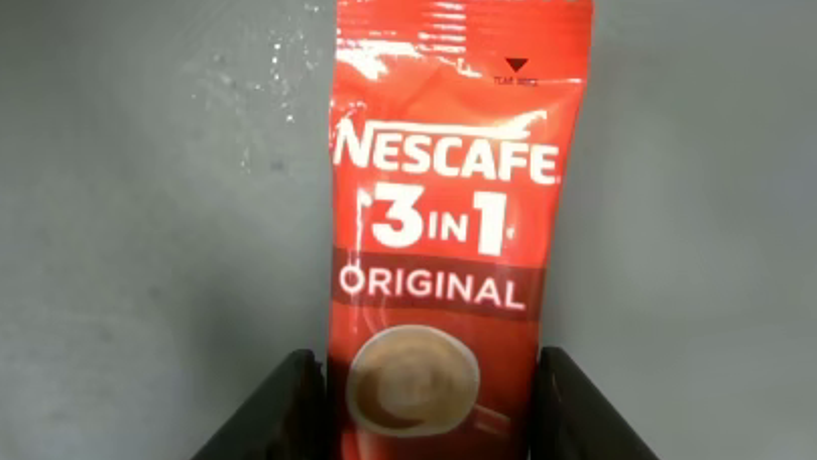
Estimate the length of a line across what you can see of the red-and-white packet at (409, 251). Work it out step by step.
Actual size ≈ 2.7 cm
Endpoints: (334, 246), (546, 261)
Size in pixels = √((546 - 334)² + (261 - 246)²) = 213 px
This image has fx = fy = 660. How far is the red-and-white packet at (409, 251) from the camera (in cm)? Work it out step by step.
Distance = focal length × actual size / size in pixels = 660 × 2.7 / 213 = 8.4 cm
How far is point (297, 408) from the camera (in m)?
0.078
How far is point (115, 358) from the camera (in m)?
0.109
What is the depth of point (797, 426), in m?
0.126
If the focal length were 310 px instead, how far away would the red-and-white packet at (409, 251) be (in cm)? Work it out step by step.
Distance = focal length × actual size / size in pixels = 310 × 2.7 / 213 = 3.9 cm
